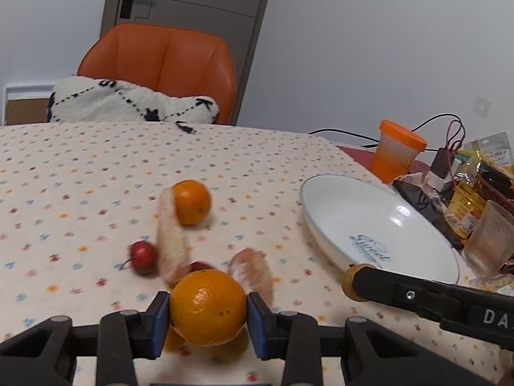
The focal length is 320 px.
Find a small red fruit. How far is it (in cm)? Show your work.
Position in the image: (143, 257)
Edge pixels: (143, 240), (143, 276)
Span in the image = 276 - 240 = 36 px
True span ≈ 2.7 cm
Distance from the camera = focal length * true span / span in the image = 320 * 2.7 / 36 = 24.0 cm
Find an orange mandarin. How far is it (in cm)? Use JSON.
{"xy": [208, 308], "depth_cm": 13.5}
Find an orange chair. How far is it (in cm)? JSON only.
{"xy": [162, 64], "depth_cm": 88.7}
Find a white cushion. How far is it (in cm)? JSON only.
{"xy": [133, 100], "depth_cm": 79.5}
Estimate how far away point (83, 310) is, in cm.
19.8
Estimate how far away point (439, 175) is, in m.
0.610
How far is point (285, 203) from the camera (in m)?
0.374
